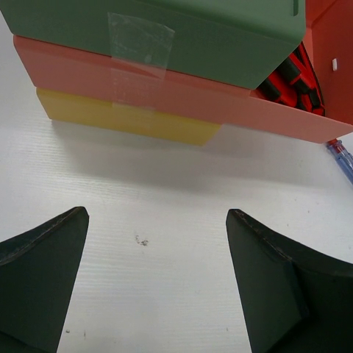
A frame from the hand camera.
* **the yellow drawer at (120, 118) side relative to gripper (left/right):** left
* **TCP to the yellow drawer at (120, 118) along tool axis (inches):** 7.1
